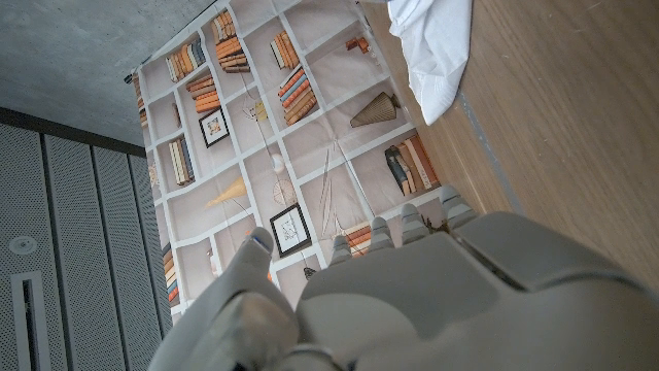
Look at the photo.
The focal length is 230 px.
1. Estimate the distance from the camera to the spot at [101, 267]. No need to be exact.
110 cm
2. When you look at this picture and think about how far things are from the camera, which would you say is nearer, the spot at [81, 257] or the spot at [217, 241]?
The spot at [217, 241]
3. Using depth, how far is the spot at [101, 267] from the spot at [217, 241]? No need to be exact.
92 cm
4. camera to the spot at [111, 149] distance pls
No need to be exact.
133 cm
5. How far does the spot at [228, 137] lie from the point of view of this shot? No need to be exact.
71 cm
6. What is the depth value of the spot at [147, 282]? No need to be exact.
126 cm
